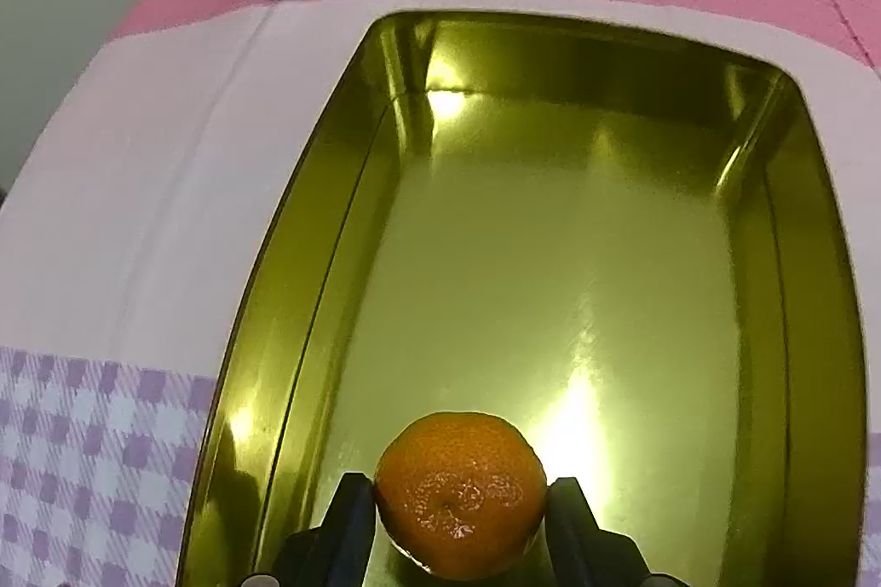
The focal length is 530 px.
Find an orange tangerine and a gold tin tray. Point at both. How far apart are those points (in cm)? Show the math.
Orange tangerine: pixel (460, 496), depth ≈ 10.9 cm
Gold tin tray: pixel (780, 185), depth ≈ 18.0 cm
Offset across the image ≈ 16.6 cm
Depth offset = 18.0 - 10.9 = 7.1 cm
Straight-line distance = sqrt(offset across the image^2 + depth offset^2) = sqrt(16.6^2 + 7.1^2) = 18.1 cm
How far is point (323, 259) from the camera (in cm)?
17.5
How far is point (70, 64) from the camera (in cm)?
44.8
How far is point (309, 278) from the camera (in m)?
0.17
